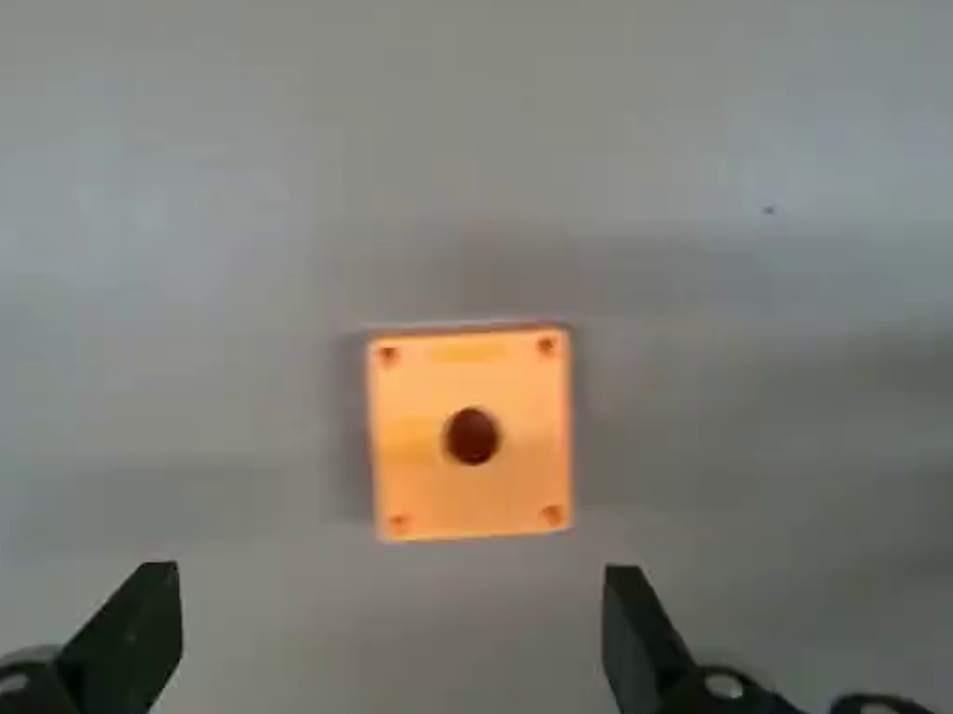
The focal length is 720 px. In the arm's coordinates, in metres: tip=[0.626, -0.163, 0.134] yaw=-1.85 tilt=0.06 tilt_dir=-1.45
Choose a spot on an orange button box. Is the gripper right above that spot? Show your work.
Orange button box: at (469, 435)
Spot straight below the gripper: (401, 451)
Error right in the picture ≈ 0.025 m
Error up in the picture ≈ 0.005 m
Picture right, in the arm's axes = (cos(yaw), sin(yaw)) = (cos(-1.85), sin(-1.85)) = (-0.276, -0.961)
Picture up, in the arm's axes = (-sin(yaw), cos(yaw)) = (0.961, -0.276)
Move = error right × picture right + error up × picture up = 0.025 × (-0.276, -0.961) + 0.005 × (0.961, -0.276) = (-0.002, -0.025) m
New position = tip + move = (0.626, -0.163) + (-0.002, -0.025) = (0.624, -0.188) m
Length of the move = √((-0.002)² + (-0.025)²) = 0.025 m
Lined up (within 0.02 m)? 0.025 ≥ 0.02, so no
